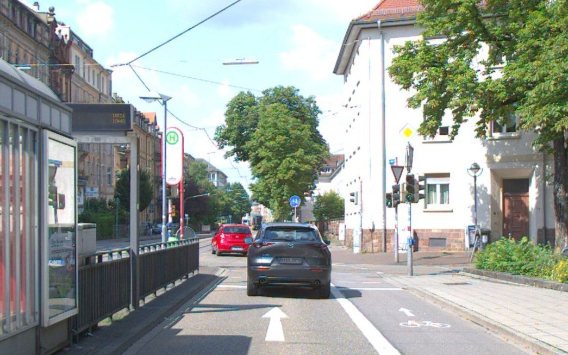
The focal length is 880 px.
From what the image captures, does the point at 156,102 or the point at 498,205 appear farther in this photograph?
the point at 498,205

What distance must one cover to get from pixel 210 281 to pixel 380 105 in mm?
20192

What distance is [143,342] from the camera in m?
11.0

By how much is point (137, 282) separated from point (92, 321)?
10.5 feet

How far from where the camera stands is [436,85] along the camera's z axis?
33209mm

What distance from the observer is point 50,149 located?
8.74 metres

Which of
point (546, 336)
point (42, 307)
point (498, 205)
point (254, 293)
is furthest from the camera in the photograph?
point (498, 205)

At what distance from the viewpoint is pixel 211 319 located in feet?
45.9

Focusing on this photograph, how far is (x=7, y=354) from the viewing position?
7594 millimetres

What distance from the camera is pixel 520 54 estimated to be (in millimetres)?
32086

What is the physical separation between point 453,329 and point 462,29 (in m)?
21.3

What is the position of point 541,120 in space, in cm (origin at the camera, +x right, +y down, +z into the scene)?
(600, -127, 2042)

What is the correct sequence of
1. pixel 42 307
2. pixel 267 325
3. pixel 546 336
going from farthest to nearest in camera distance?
pixel 267 325 > pixel 546 336 > pixel 42 307

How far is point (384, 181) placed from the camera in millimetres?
40579

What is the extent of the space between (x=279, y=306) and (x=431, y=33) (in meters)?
21.8

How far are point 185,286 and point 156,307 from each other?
4730mm

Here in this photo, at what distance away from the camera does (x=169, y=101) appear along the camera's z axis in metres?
19.2

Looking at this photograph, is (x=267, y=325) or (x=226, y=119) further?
(x=226, y=119)

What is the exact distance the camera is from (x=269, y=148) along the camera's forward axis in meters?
69.3

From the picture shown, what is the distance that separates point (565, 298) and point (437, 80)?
18062mm

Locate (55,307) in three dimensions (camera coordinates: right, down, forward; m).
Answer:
(-2.32, 1.26, 8.92)

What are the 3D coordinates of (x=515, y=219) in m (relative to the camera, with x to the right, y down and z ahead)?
(10.36, 1.80, 38.99)

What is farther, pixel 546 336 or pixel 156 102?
pixel 156 102
